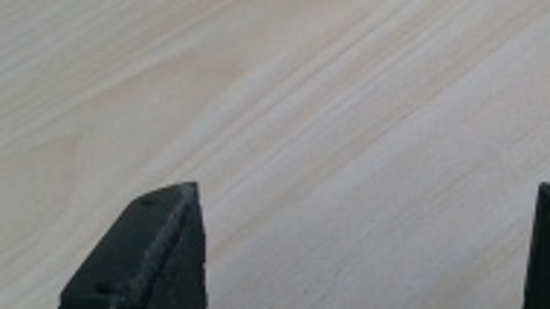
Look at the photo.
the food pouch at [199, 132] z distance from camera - Not in frame
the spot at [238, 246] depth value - 167 millimeters
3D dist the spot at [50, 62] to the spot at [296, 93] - 87 millimeters
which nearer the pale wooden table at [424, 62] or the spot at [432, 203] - The spot at [432, 203]
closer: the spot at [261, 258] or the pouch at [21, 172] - Not in view
